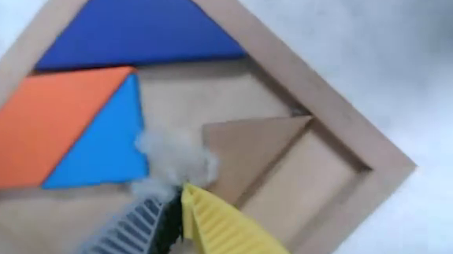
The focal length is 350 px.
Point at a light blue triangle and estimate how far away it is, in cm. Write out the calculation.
Location: (106, 143)
Edge pixels: (86, 128), (146, 175)
Size in the image = sqrt((146 - 86)**2 + (175 - 128)**2) = 76 px
Physical size ~ 2.4 cm
Depth = focal length * physical size / size in the image = 350 * 2.4 / 76 = 11.1 cm
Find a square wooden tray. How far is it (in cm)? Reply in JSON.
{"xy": [328, 106], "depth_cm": 11.1}
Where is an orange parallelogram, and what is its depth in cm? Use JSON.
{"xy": [35, 132], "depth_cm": 11.4}
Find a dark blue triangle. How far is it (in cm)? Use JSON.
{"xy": [142, 22], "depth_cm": 10.9}
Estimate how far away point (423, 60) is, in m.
0.12
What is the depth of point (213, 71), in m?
0.12
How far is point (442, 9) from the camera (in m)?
0.11
